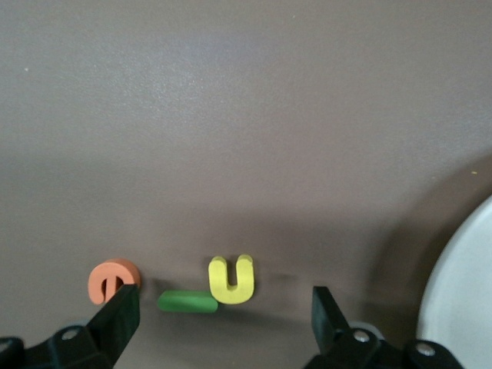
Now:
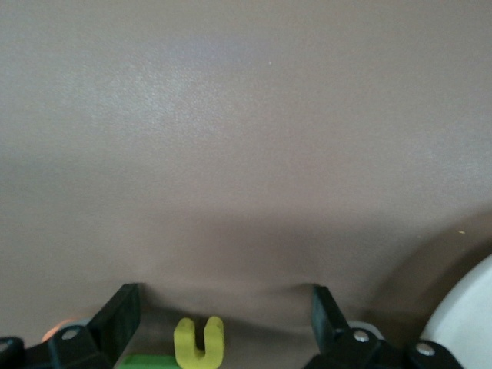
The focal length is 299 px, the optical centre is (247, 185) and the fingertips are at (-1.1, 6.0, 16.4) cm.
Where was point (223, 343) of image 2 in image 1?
[254, 278]
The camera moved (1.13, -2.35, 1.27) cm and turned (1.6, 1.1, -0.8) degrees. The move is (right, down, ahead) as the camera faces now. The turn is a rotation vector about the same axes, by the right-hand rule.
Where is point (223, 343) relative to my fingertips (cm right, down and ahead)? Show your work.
In image 1: (254, 278)
Lens distortion: small
With the camera's turn undone = (254, 278) rotated by (-1.6, -1.1, 0.8) degrees = (247, 287)
Parallax in y = 287 − 343 = -56 px
Pixels from centre = 287 − 185 = 102 px
Depth = (focal length × move down − pixels from centre × move ahead) / parallax = (299 × (-2.35) − 102 × 1.27) / (-56) = (-702.65 − 129.54) / (-56) = -832.19 / (-56) = 14.9 cm
Right of the camera = (x − centre x) × depth / focal length = (223 − 247) × 14.9 / 299 = -1.2 cm
Down from the camera = (y − centre y) × depth / focal length = (343 − 185) × 14.9 / 299 = 7.9 cm
Offset = (right, down, depth) − fingertips = (-1.2, 7.9, 14.9) − (-1.1, 6.0, 16.4) = (-0.1, 1.9, -1.5) cm
Between the fingers? no
